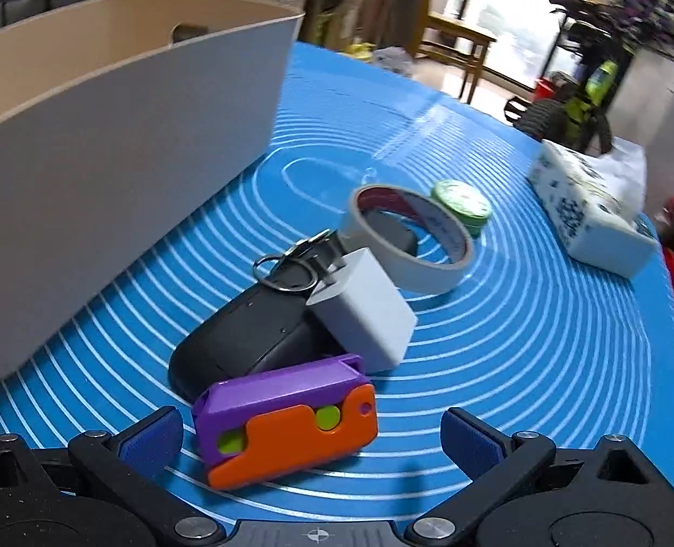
Tell me how far it is between pixel 245,113 and pixel 514,179. I need it in millimetres. No need to be exact. Digits only.
286
From pixel 180,133, how far is pixel 574,105? I need it in millimetres. No need to be exact. Digits only.
944
In three-dimensional space, how far apart are pixel 526,346 and pixel 522,213? I need it in millimetres. No need to be exact. Digits only.
160
which one is more distant pixel 514,179 or pixel 245,113
pixel 514,179
Depth of pixel 522,213 minus depth of pixel 526,346? I need it in millimetres. No need to be exact. Digits only.
113
depth of pixel 180,133
I need it in millimetres. No need to be exact. Digits only.
176
What's the camera's distance to pixel 373,381? I need it in millimetres. No need to be exact. Digits only.
187
